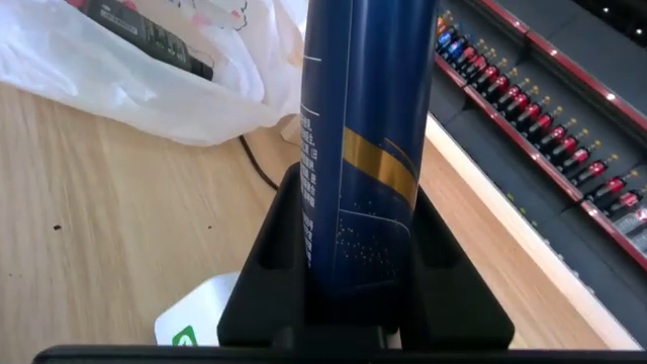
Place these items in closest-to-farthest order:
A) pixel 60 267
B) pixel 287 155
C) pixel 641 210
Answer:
1. pixel 60 267
2. pixel 287 155
3. pixel 641 210

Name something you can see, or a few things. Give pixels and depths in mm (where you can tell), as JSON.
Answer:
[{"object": "bottle", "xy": [142, 36], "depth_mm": 328}, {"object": "scanner", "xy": [197, 319], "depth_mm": 166}, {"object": "tube", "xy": [365, 120]}, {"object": "bag", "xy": [152, 91], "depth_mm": 261}]

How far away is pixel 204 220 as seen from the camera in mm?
293

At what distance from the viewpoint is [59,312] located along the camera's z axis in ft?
0.550

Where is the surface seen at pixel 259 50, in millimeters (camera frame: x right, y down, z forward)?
(-75, -155, 391)

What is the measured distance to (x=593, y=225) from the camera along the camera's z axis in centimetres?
160.0

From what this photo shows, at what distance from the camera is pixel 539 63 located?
180.8 cm

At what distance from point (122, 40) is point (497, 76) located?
209.4 cm

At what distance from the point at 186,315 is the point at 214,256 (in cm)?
10.9

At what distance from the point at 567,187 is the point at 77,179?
1.986 meters

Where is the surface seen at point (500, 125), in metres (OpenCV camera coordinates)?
(1.000, -0.303, 1.842)

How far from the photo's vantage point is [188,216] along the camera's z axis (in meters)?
0.281

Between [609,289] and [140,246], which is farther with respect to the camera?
[609,289]

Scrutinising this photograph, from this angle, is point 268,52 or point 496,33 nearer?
point 268,52

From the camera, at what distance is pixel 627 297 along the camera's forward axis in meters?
1.508

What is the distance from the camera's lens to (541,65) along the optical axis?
5.911 feet

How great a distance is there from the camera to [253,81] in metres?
0.386

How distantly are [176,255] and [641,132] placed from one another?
204.9 cm
